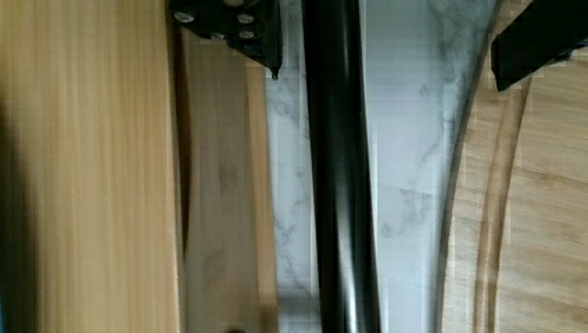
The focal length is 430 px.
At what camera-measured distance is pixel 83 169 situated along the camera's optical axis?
12.1 centimetres

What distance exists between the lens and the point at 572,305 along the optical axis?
20.6 cm

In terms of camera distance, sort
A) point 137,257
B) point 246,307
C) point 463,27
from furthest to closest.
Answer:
point 463,27
point 246,307
point 137,257

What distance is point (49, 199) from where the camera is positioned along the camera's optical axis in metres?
0.122

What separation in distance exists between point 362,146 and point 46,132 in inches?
3.96

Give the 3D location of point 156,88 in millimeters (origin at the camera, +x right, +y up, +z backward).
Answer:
(-40, 21, -119)

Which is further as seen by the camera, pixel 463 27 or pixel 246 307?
pixel 463 27

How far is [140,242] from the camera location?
0.387 ft

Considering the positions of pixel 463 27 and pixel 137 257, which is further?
pixel 463 27

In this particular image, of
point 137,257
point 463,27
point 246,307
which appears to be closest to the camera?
point 137,257

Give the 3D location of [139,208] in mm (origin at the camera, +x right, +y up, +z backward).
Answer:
(-44, -13, -118)

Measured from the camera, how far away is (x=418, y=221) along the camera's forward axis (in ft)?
0.769

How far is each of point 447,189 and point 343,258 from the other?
0.105 meters

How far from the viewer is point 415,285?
0.233m

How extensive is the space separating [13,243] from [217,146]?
0.242 ft

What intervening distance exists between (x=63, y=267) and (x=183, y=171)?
42 mm

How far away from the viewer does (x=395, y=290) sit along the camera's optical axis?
0.235 metres

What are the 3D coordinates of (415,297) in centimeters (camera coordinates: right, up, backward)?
(6.2, -7.4, -23.3)

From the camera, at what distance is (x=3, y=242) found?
0.123 metres

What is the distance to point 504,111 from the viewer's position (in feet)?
0.699

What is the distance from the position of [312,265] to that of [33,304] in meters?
0.147

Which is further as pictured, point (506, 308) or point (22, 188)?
point (506, 308)
